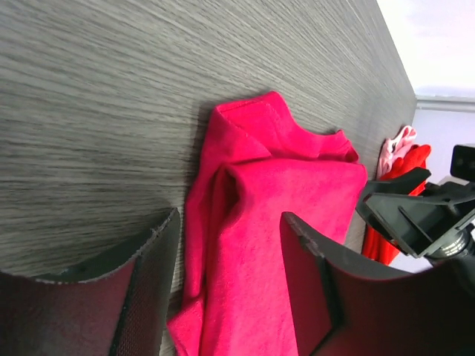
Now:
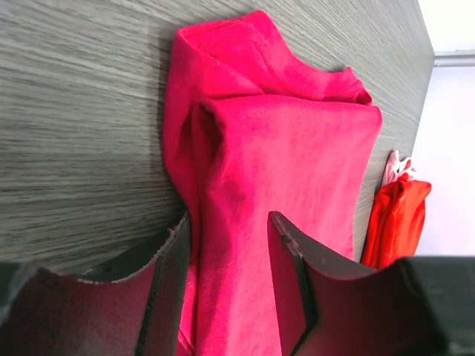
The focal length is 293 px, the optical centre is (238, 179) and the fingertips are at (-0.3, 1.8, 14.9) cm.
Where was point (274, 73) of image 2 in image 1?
[282, 138]
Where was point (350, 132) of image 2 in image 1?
[339, 187]
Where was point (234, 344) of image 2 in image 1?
out of view
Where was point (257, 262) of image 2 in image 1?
[255, 299]
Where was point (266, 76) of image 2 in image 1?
[275, 141]
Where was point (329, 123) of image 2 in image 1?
[322, 180]
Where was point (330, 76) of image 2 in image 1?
[324, 138]
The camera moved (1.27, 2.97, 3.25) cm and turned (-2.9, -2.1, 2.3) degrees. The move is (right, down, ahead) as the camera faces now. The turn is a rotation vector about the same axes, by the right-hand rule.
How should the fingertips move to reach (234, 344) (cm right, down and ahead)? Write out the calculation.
In image 1: out of view, so can't triangulate
Depth ≈ 16.7 cm
Right of the camera = (x - centre x) * depth / focal length = (234 - 238) * 16.7 / 293 = -0.2 cm
Down from the camera = (y - centre y) * depth / focal length = (344 - 179) * 16.7 / 293 = 9.4 cm
From the fingertips = (right, down, depth) - fingertips = (-0.2, 9.4, 16.7) - (-0.3, 1.8, 14.9) = (0.1, 7.6, 1.8) cm
Between the fingers? no
